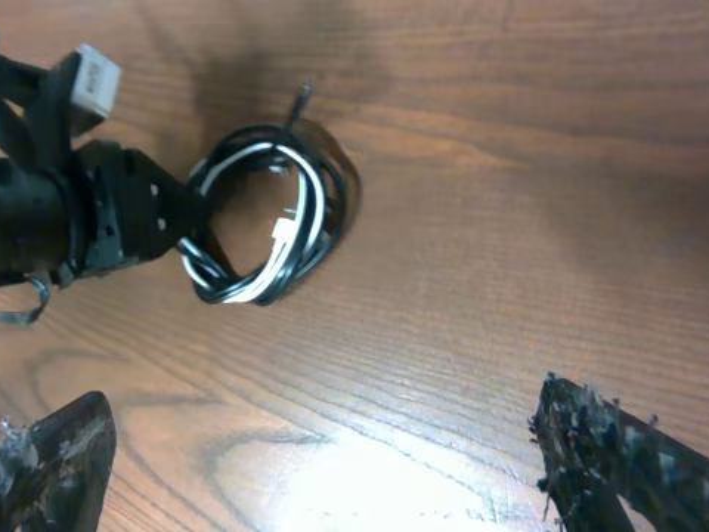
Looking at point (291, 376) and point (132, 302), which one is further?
point (132, 302)

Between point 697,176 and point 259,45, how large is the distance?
11.63 inches

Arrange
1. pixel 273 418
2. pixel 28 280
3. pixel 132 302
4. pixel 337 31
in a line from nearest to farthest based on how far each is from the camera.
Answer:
1. pixel 28 280
2. pixel 273 418
3. pixel 337 31
4. pixel 132 302

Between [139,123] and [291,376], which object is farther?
[139,123]

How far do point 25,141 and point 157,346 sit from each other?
0.193 meters

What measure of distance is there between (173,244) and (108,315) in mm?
128

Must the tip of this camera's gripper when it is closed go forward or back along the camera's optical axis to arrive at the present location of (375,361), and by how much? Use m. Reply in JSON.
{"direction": "forward", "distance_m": 0.194}

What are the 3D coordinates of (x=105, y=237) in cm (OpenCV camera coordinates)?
(-13.1, -1.5, 24.0)

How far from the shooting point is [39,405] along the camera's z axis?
1.276ft

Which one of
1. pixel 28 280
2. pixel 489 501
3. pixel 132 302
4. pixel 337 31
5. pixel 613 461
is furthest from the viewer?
pixel 132 302

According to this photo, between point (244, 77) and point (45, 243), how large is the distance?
20.5 centimetres

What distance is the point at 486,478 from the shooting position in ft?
0.842

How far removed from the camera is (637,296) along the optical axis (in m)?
0.247

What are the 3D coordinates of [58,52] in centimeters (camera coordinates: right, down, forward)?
(-30.5, -22.0, 46.3)

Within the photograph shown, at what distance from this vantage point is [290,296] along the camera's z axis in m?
0.317

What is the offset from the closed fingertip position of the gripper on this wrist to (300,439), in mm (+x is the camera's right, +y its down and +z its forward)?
(-25, 74, 203)

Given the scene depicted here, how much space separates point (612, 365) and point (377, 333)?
12.1 cm

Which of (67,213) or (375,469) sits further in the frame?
(375,469)

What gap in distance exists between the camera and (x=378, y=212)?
0.995 feet

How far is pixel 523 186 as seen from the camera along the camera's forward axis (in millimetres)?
274

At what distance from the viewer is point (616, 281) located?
251 mm

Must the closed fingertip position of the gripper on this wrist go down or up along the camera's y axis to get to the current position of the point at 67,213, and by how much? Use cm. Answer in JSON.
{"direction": "up", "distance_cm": 6.1}

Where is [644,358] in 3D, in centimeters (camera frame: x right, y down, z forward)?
(13.8, 4.4, 24.1)

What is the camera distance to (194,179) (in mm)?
340

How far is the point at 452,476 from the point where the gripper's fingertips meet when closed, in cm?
19.5

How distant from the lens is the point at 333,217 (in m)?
0.309

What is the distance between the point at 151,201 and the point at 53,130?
0.063m
